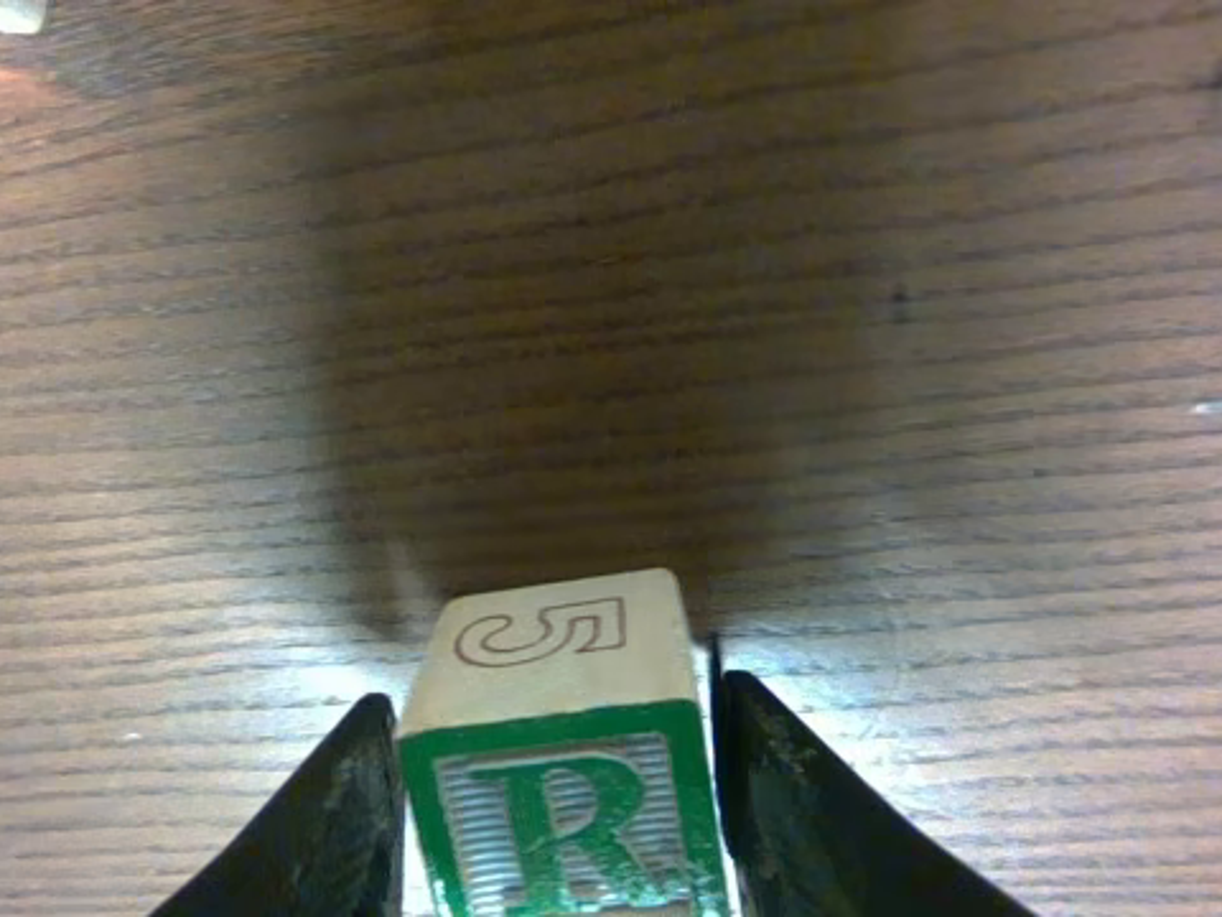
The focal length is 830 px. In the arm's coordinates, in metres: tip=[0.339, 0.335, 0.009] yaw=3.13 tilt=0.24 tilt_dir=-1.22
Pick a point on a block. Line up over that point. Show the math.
Block: at (553, 755)
Going straight down, the gripper lands at: (535, 758)
Offset right in the picture ≈ 0.003 m
Offset up in the picture ≈ 0.009 m
Picture right, in the arm's axes = (cos(yaw), sin(yaw)) = (cos(3.13), sin(3.13)) = (-1.000, 0.012)
Picture up, in the arm's axes = (-sin(yaw), cos(yaw)) = (-0.012, -1.000)
Move = offset right × picture right + offset up × picture up = 0.003 × (-1.000, 0.012) + 0.009 × (-0.012, -1.000) = (-0.003, -0.009) m
New position = tip + move = (0.339, 0.335) + (-0.003, -0.009) = (0.336, 0.326) m
Length of the move = √((-0.003)² + (-0.009)²) = 0.009 m
Already lined up (within 0.02 m)? 0.009 < 0.02, so yes
